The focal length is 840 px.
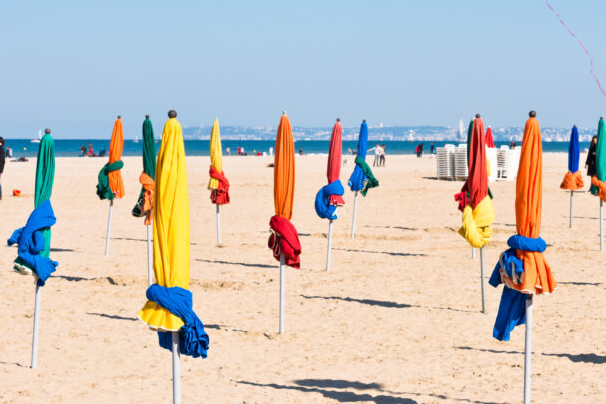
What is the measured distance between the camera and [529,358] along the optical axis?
24.5 ft

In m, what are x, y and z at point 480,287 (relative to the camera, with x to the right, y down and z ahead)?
(2.87, 1.38, 13.54)

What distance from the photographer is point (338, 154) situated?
15030 mm

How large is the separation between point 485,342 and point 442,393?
223cm

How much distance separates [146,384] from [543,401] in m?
4.06

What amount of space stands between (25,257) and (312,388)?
3.41 meters

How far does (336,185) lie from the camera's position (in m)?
14.8

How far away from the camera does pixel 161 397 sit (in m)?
8.59

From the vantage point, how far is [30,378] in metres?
9.15

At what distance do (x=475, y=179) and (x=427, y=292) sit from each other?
10.00 ft

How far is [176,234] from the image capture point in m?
6.56

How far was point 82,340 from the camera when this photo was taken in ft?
35.1

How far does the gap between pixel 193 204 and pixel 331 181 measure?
49.0ft

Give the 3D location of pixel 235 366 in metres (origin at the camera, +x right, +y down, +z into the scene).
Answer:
(-0.75, 1.84, 9.62)

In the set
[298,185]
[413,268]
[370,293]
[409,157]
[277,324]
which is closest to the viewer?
[277,324]

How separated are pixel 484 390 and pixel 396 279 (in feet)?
20.9

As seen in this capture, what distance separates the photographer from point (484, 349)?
33.9 feet

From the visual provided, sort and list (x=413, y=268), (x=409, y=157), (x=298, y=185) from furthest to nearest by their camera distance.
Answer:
(x=409, y=157) > (x=298, y=185) > (x=413, y=268)

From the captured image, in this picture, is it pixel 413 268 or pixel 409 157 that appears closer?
pixel 413 268

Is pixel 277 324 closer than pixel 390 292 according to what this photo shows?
Yes

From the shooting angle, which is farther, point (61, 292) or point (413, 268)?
point (413, 268)

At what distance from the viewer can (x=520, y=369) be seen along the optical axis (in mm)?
9446

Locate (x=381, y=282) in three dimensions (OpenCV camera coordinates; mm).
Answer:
(1375, 1405, 14755)
